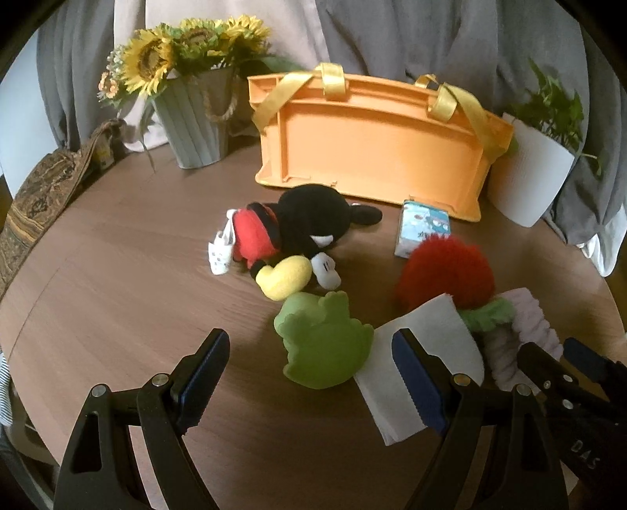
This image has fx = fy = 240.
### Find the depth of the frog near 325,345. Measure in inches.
It's 4.9 in away.

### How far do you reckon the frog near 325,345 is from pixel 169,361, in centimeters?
Best guess: 11.4 cm.

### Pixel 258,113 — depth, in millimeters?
It's 214 mm away.

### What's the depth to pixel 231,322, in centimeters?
It's about 16.8 cm away.

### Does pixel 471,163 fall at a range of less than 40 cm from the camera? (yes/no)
Yes.

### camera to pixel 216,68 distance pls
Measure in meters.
Around 0.236 m.

